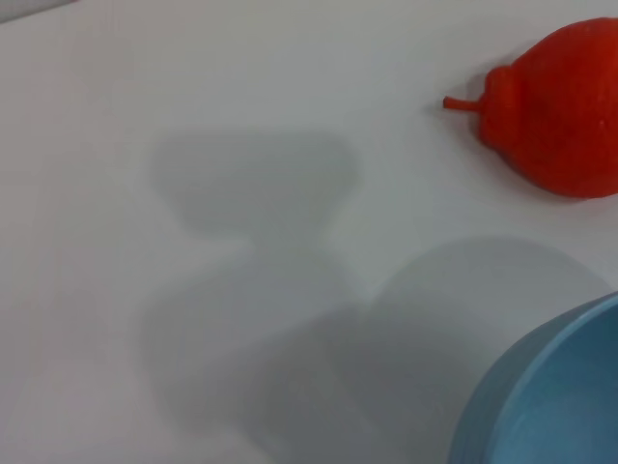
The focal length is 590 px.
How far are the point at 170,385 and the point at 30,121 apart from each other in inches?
5.94

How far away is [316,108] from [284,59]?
0.034m

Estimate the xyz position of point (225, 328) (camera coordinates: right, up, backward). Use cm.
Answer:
(-3.6, -4.4, -27.4)

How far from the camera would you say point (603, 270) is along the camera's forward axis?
294 millimetres

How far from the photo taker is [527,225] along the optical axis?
0.298 metres

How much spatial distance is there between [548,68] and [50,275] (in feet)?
0.819

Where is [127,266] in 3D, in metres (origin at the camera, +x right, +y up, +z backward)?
(-0.083, -0.015, -0.280)

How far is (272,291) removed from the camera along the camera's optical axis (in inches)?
11.05

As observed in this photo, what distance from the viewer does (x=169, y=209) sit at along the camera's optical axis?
29.0 centimetres

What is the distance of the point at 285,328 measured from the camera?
276 mm

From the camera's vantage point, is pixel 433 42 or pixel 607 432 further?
pixel 433 42

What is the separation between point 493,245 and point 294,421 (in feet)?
0.425

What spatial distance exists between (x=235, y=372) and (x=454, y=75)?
0.194m

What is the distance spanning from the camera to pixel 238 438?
26.1 centimetres

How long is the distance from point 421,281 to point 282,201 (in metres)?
0.079

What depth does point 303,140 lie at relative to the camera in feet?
1.002

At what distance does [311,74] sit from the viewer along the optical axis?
1.040 feet

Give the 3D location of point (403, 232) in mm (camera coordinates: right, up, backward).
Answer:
(50, 1, -293)

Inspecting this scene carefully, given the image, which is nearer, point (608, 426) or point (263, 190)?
point (608, 426)

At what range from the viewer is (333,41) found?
1.062ft
